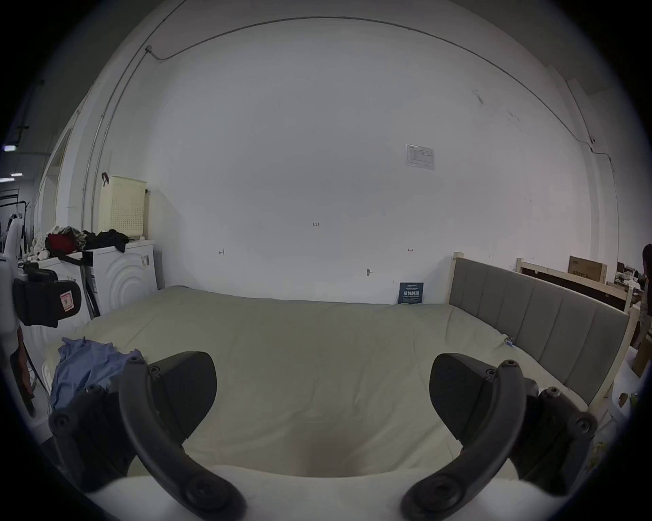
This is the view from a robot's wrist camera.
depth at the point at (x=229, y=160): 1.105 m
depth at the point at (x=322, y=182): 1.124 m
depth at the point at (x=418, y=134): 1.052 m
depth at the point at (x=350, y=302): 1.222 m
